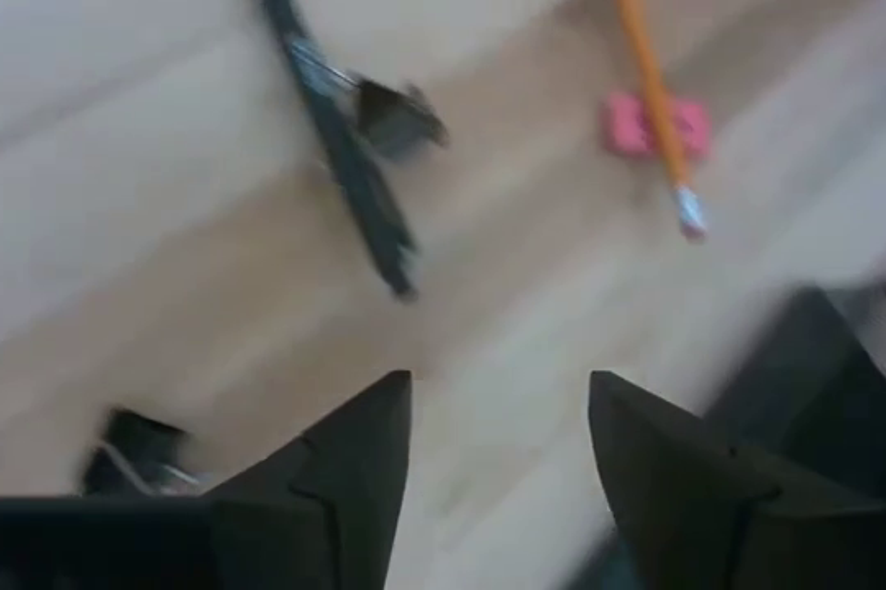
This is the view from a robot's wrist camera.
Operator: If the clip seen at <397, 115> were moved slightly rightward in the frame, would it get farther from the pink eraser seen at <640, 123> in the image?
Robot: No
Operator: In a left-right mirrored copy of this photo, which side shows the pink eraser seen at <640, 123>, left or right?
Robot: Left
